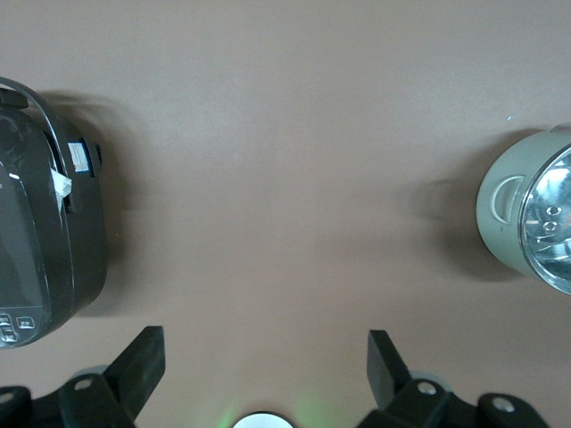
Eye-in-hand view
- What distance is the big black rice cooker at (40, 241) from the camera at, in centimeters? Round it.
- ~47 cm
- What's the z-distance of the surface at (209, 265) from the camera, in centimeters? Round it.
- ~65 cm
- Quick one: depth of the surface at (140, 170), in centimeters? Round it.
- ~62 cm
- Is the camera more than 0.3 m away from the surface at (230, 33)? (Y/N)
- Y
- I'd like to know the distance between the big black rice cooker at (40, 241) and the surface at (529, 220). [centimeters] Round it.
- ~70 cm
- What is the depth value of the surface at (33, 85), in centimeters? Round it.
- ~59 cm
